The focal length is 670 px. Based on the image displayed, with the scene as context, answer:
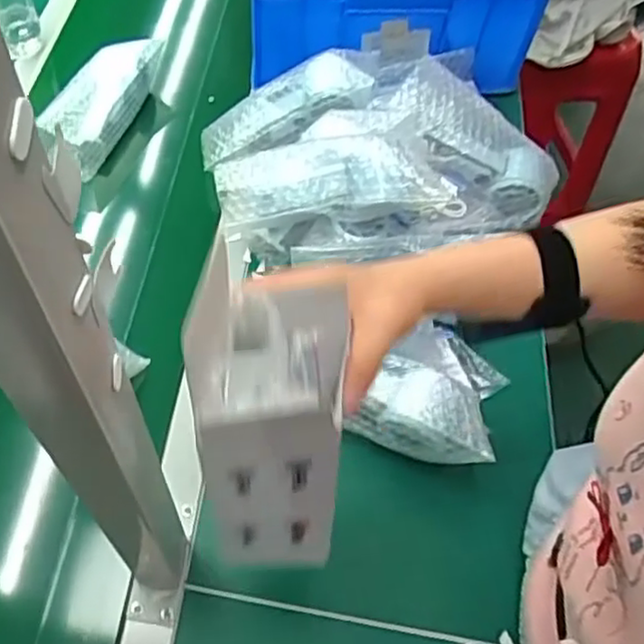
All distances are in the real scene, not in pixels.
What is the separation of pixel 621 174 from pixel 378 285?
2023 millimetres

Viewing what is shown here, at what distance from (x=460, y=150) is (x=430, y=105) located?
56mm

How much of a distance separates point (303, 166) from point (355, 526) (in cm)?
33.0

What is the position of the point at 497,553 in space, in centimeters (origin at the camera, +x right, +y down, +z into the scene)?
(13.5, 18.5, 58.4)

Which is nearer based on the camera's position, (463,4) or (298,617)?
(298,617)

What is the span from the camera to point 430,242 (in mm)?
664

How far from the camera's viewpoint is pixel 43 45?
914mm

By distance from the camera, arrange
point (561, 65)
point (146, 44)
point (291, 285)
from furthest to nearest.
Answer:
point (561, 65), point (146, 44), point (291, 285)

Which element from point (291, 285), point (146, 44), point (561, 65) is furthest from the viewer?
point (561, 65)

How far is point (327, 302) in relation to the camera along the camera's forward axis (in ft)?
1.183

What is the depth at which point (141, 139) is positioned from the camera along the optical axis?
87.5cm

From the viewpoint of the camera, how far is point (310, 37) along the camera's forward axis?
0.835 m

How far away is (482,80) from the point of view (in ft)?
2.812

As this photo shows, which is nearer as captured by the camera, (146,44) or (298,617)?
(298,617)

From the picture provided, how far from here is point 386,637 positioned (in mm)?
546

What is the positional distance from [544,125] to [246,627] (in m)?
1.155

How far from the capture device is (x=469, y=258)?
424mm

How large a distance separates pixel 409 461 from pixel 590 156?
0.997 m

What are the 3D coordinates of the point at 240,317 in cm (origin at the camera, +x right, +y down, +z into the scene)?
(-4.2, -0.3, 33.7)

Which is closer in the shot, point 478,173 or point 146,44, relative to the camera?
point 478,173

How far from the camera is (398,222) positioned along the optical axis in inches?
27.24

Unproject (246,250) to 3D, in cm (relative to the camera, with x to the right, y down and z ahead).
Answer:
(-8.5, -7.9, 72.8)

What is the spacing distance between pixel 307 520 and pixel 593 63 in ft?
3.646
